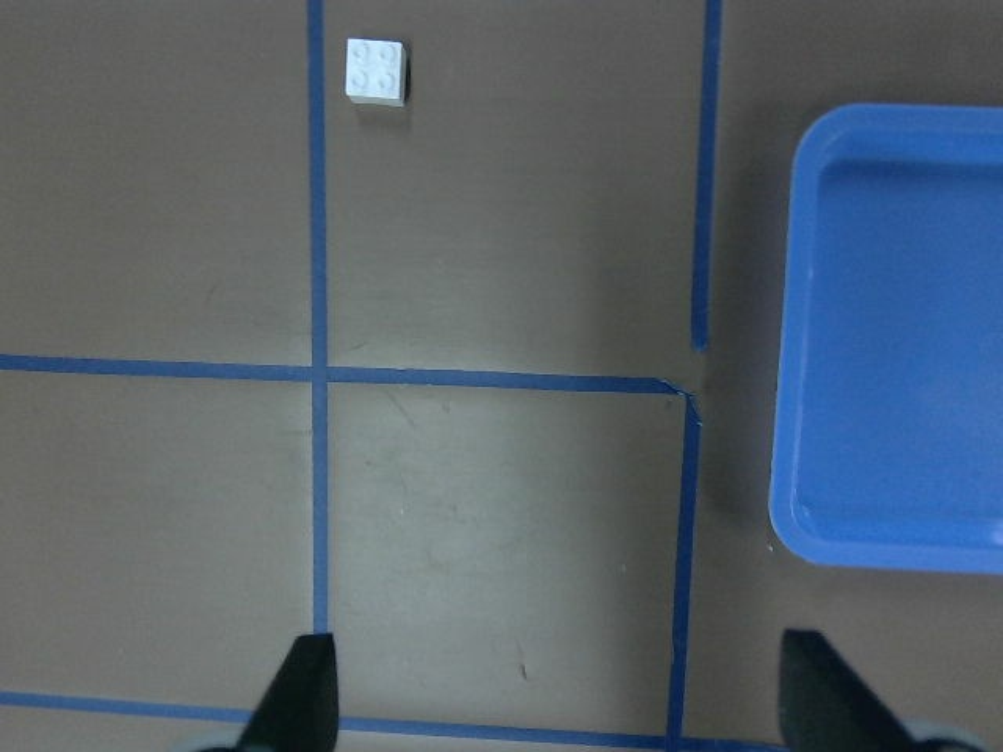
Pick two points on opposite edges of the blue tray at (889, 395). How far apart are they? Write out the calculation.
Actual size: about 26.9 cm
Opposite edges: (886, 105), (886, 566)
Size in pixels = 566 - 105 = 461 px
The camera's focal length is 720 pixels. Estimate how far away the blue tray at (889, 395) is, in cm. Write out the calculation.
Depth = focal length * actual size / size in pixels = 720 * 26.9 / 461 = 42.0 cm
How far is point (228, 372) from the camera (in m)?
0.480
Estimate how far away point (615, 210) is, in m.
0.453
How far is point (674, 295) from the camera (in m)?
0.457
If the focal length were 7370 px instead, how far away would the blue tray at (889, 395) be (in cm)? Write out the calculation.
Depth = focal length * actual size / size in pixels = 7370 * 26.9 / 461 = 430.0 cm
